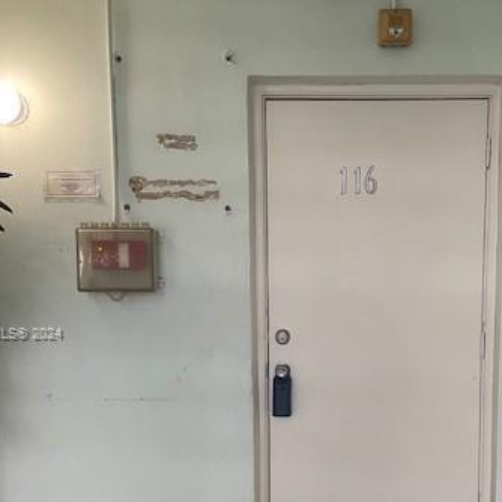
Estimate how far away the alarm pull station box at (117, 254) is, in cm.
208.2
